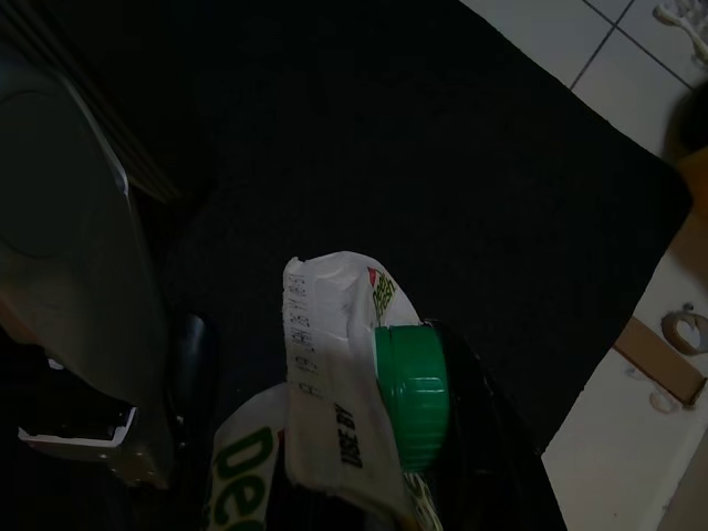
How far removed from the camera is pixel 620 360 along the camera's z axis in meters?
0.57

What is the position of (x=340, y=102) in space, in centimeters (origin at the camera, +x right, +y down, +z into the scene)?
(-1.7, -20.3, 58.2)

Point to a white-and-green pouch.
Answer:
(331, 375)

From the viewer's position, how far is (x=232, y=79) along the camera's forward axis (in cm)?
56.6

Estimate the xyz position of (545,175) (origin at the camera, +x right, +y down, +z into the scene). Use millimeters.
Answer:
(259, -112, 602)

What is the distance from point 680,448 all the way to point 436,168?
460 mm

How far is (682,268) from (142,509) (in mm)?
714

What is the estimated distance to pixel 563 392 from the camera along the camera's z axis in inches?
21.46

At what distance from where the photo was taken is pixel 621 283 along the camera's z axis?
23.02 inches

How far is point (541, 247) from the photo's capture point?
0.58 metres

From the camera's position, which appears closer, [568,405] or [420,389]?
[420,389]

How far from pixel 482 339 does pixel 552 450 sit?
0.499 feet

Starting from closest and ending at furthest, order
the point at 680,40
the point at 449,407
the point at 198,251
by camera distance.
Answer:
the point at 449,407, the point at 198,251, the point at 680,40

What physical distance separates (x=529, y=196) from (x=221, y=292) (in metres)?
0.41

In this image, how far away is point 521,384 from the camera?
1.774 feet

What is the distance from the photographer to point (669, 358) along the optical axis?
57.3cm

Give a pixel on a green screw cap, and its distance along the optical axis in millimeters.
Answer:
(409, 393), 68 millimeters

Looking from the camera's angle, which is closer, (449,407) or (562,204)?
(449,407)

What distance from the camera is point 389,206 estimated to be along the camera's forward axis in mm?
563
